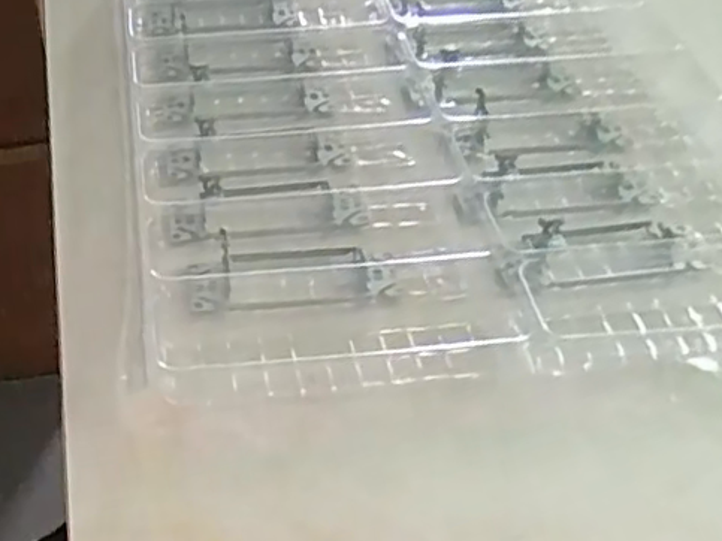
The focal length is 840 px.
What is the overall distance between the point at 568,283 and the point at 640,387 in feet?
0.20

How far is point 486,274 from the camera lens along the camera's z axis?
0.43 meters

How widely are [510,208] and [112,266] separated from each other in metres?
0.21

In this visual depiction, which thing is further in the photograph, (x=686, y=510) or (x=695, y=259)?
(x=695, y=259)

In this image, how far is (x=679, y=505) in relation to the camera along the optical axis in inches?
14.17

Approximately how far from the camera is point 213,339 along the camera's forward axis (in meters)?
0.39

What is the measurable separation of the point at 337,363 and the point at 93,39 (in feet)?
1.03

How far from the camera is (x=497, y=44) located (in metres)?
0.59

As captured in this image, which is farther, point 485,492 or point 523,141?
point 523,141

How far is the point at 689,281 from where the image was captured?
446mm

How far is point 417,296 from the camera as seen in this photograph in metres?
0.42

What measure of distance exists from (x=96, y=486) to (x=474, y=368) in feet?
0.58

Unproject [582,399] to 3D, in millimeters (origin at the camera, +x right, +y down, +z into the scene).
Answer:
(96, 58, 391)

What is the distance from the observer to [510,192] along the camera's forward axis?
18.10 inches

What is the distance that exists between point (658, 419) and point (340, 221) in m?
0.18

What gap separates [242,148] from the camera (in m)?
0.46

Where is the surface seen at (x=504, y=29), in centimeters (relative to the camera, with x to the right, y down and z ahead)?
(9.1, -15.8, 58.5)

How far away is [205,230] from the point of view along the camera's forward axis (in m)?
0.43

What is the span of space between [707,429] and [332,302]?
0.17m

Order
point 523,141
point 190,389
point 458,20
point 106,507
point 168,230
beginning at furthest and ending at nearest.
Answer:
point 458,20 > point 523,141 > point 168,230 > point 190,389 > point 106,507

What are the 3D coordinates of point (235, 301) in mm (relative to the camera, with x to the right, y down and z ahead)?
(-61, 15, 399)

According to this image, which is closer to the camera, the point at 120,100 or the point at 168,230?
the point at 168,230

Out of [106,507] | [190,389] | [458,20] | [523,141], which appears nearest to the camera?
[106,507]
